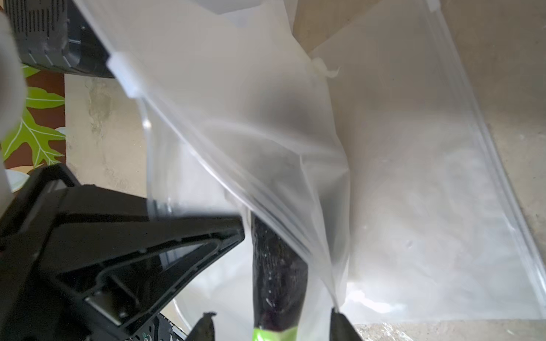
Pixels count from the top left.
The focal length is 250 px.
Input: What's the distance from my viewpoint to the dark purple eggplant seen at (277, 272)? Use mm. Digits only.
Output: 119
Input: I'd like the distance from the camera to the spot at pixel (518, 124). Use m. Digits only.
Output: 0.177
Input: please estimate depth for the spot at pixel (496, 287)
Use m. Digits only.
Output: 0.185
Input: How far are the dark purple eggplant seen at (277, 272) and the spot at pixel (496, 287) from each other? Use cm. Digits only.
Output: 18.3
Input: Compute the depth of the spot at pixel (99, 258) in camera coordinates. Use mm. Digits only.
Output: 94
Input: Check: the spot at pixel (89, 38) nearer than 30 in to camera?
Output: yes
